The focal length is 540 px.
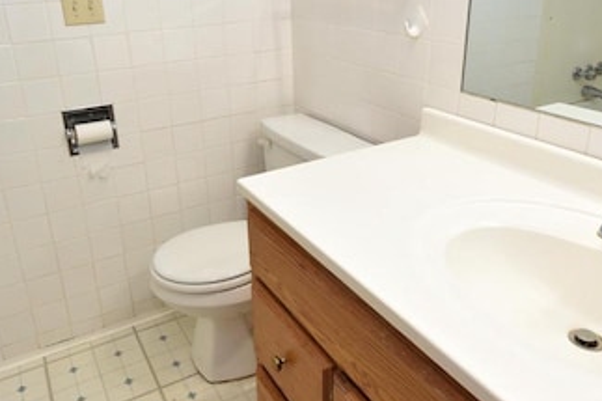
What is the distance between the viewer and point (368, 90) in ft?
5.04

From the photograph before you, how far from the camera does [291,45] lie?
1.88m

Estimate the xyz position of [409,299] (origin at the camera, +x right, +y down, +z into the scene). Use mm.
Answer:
(143, 129, 740)

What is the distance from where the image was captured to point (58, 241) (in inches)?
68.6

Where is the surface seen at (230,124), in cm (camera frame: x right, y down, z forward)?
(-25, -28, 189)

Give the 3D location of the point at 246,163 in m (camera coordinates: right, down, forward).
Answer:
(-0.20, -0.14, 1.98)

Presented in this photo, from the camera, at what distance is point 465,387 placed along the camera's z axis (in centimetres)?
65

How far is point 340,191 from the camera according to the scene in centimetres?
104

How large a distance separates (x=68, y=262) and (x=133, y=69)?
0.67 m

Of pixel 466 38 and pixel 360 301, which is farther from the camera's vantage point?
pixel 466 38

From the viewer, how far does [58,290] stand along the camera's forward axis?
1806 mm

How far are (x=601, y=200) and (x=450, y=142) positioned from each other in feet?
1.19

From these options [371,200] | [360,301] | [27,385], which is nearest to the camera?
[360,301]

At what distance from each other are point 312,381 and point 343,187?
0.37m

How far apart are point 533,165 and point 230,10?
1.10 meters

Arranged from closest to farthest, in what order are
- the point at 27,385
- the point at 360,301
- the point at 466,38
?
the point at 360,301 → the point at 466,38 → the point at 27,385

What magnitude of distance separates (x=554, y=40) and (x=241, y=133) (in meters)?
1.07

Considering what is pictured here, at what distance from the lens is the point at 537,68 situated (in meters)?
1.19

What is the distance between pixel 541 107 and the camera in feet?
3.71

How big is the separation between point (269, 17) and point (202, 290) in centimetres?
94

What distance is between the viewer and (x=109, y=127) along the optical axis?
1657 mm

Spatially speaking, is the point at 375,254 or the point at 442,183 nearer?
the point at 375,254
